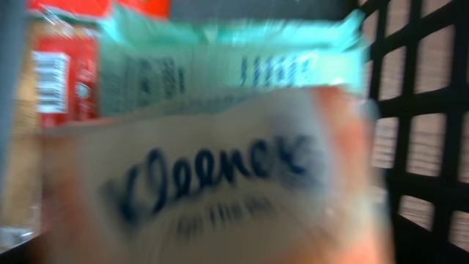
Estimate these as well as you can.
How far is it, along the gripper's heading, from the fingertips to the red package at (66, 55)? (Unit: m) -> 0.061 meters
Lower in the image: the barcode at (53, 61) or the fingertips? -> the fingertips
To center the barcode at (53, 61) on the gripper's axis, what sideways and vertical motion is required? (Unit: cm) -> left: 9.7 centimeters, up: 5.1 centimeters
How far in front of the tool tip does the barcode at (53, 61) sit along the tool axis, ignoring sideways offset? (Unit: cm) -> 5.9 centimeters
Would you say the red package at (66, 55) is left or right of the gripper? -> left
